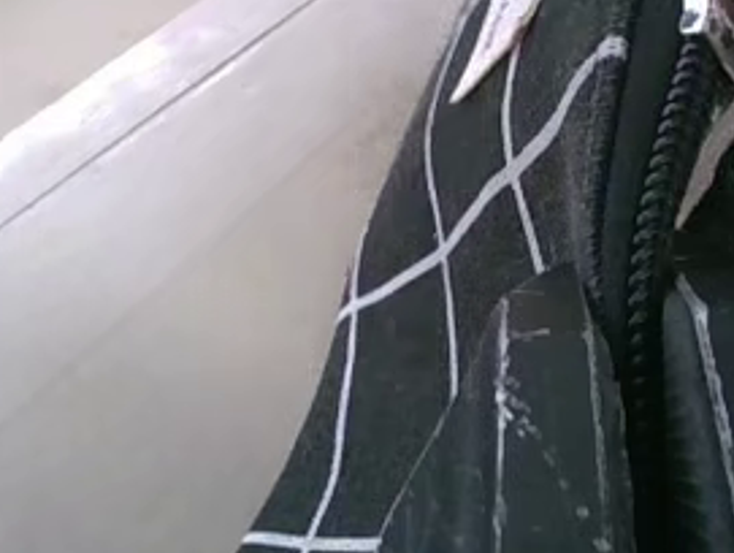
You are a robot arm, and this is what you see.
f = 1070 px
Q: Camera-to-surface at (x=407, y=551) range?
A) 11.5 cm
B) 6.8 cm
A: B
Q: Camera-to-surface at (x=180, y=489) range?
A) 10.7 cm
B) 18.3 cm
C) 6.3 cm
A: B
Q: Camera-to-surface at (x=14, y=443) range?
A) 5.1 cm
B) 9.9 cm
C) 19.3 cm
A: C
